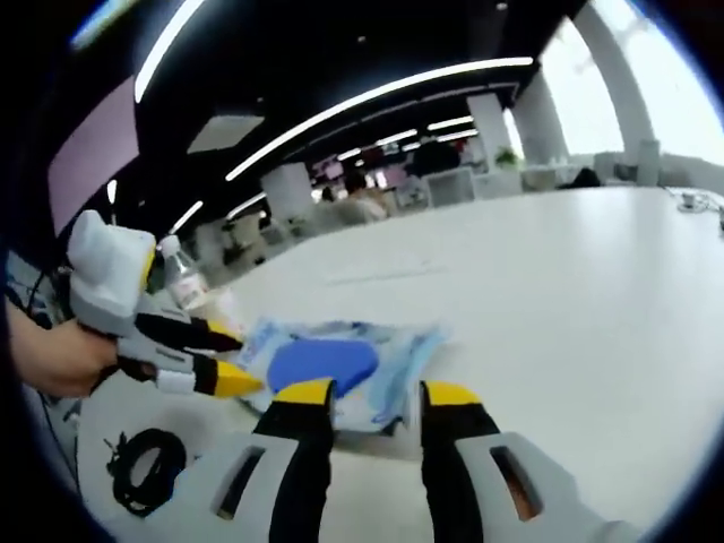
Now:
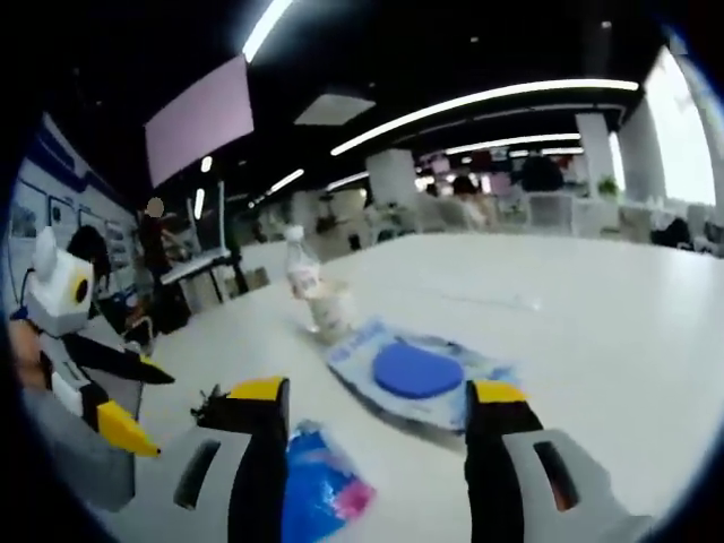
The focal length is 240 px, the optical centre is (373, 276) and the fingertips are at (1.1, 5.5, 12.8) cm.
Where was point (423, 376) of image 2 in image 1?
[328, 370]
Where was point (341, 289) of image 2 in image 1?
[222, 294]
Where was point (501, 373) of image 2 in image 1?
[423, 341]
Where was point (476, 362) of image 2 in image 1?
[388, 336]
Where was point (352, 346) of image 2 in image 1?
[246, 359]
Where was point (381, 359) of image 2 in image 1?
[276, 364]
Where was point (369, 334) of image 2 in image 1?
[261, 339]
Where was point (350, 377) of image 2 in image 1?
[246, 394]
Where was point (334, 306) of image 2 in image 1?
[215, 314]
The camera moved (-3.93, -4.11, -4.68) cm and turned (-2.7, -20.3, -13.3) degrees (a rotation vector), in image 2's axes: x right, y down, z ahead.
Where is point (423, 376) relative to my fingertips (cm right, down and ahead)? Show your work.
Match in image 1: (328, 370)
Lens distortion: too large to triangulate
Estimated depth ≈ 23.0 cm
Right of the camera ≈ 5.2 cm
Down from the camera ≈ 10.4 cm
From the fingertips = (right, down, depth) − fingertips = (5.2, 10.4, 23.0) − (1.1, 5.5, 12.8) = (4.1, 4.9, 10.2) cm
Would closing now pinch that exact spot? no
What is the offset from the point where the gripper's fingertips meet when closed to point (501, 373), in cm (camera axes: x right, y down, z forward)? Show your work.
Match in image 1: (423, 341)
Lens distortion: too large to triangulate
Estimated depth ≈ 19.3 cm
Right of the camera ≈ 12.3 cm
Down from the camera ≈ 9.4 cm
From the fingertips = (right, down, depth) − fingertips = (12.3, 9.4, 19.3) − (1.1, 5.5, 12.8) = (11.2, 3.9, 6.5) cm
Would closing now pinch that exact spot? no
